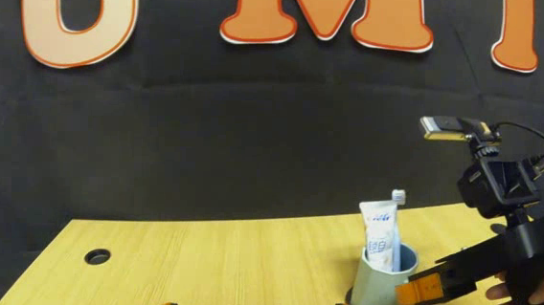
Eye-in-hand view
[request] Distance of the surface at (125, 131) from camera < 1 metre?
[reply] Yep
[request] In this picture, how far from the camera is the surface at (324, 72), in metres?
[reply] 0.536 metres
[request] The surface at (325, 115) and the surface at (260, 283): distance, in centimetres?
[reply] 36.7 centimetres
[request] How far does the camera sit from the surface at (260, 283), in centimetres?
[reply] 47.0 centimetres
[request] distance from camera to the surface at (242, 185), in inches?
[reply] 25.4 inches
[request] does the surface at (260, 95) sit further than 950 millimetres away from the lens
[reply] Nope
